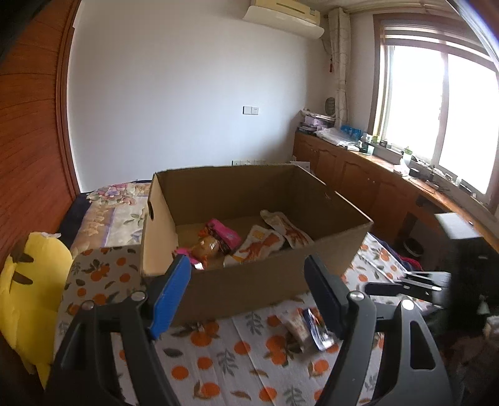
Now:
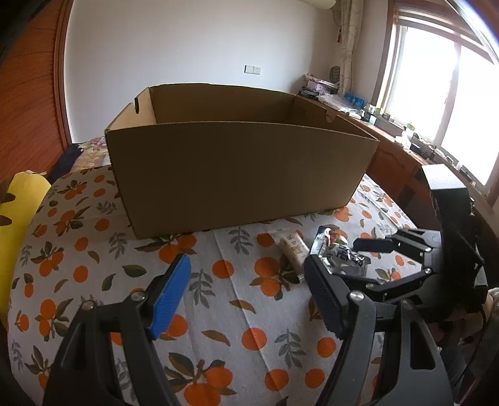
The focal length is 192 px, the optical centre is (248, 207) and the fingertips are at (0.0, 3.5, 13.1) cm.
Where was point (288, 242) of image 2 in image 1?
[293, 324]
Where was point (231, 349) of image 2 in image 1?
[251, 402]
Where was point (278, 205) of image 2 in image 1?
[283, 285]
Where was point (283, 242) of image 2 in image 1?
[289, 324]
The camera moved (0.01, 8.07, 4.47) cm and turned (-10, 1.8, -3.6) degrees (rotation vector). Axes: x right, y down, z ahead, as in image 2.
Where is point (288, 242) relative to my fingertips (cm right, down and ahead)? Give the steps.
Match in image 1: (293, 324)
Lens distortion: too large to triangulate
Depth by eye ≈ 19.5 cm
Right of the camera ≈ 4.2 cm
Down from the camera ≈ 3.7 cm
Offset = (right, down, depth) − fingertips = (4.2, 3.7, 19.5) − (0.0, 3.5, 13.1) = (4.2, 0.2, 6.4) cm
Between the fingers? no
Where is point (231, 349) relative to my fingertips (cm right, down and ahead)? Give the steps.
Match in image 1: (251, 402)
Lens distortion: too large to triangulate
Depth by eye ≈ 12.0 cm
Right of the camera ≈ -1.4 cm
Down from the camera ≈ 11.2 cm
Offset = (right, down, depth) − fingertips = (-1.4, 11.2, 12.0) − (0.0, 3.5, 13.1) = (-1.4, 7.7, -1.1) cm
Between the fingers? no
